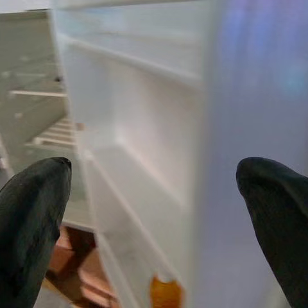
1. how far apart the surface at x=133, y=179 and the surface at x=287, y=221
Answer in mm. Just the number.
307
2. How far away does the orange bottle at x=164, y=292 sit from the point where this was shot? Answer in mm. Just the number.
411
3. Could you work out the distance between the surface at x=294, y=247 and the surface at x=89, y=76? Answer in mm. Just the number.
391
